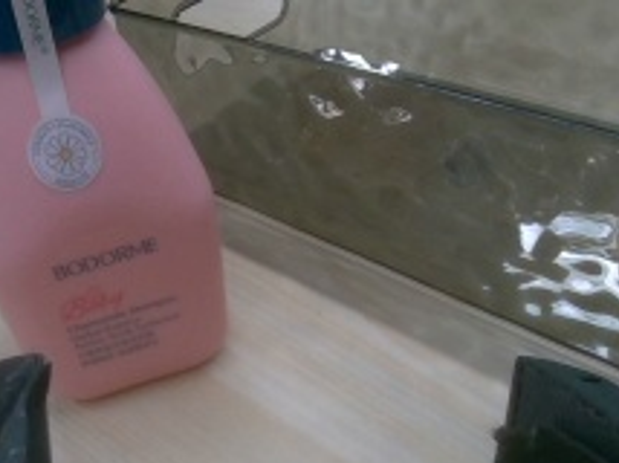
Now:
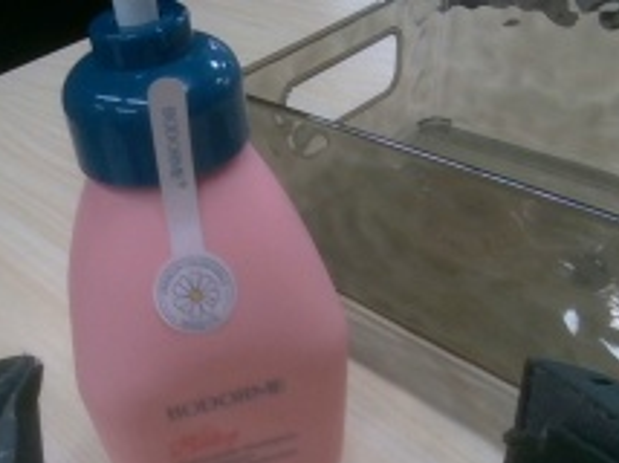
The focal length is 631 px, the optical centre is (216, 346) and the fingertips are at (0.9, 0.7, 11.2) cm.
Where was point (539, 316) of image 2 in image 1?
[415, 206]
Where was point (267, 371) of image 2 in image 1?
[140, 230]
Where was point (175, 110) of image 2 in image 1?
out of view
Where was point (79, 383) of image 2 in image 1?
out of view
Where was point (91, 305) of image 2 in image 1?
out of view
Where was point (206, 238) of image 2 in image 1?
[71, 101]
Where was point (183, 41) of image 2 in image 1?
out of view
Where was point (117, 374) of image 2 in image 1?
[3, 235]
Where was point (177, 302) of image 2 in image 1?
[50, 161]
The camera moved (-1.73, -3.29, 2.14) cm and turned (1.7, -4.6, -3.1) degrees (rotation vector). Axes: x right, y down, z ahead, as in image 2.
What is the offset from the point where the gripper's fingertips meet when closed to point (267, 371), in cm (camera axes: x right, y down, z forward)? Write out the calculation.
Same point in image 1: (140, 230)
Lens distortion: small
Corrected for the turn = (140, 230) rotated by (-1.7, 4.6, 3.1) degrees = (197, 247)
Parallax in y = 247 - 371 = -124 px
Pixels from centre = 247 - 346 = -99 px
Depth = (focal length * move down - pixels from centre * move ahead) / parallax = (631 * (-3.29) - (-99) * 2.14) / (-124) = (-2075.99 - (-211.86)) / (-124) = -1864.13 / (-124) = 15.0 cm
Right of the camera = (x - centre x) * depth / focal length = (267 - 216) * 15.0 / 631 = 1.2 cm
Down from the camera = (y - centre y) * depth / focal length = (371 - 346) * 15.0 / 631 = 0.6 cm
Offset = (right, down, depth) - fingertips = (1.2, 0.6, 15.0) - (0.9, 0.7, 11.2) = (0.3, -0.1, 3.8) cm
Between the fingers? no
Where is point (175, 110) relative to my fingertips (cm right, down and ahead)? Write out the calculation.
Same point in image 1: out of view, so can't triangulate
Depth by eye ~ 11.7 cm
Right of the camera = (x - centre x) * depth / focal length = (175 - 216) * 11.7 / 631 = -0.8 cm
Down from the camera = (y - centre y) * depth / focal length = (110 - 346) * 11.7 / 631 = -4.4 cm
Offset = (right, down, depth) - fingertips = (-0.8, -4.4, 11.7) - (0.9, 0.7, 11.2) = (-1.7, -5.1, 0.5) cm
Between the fingers? no
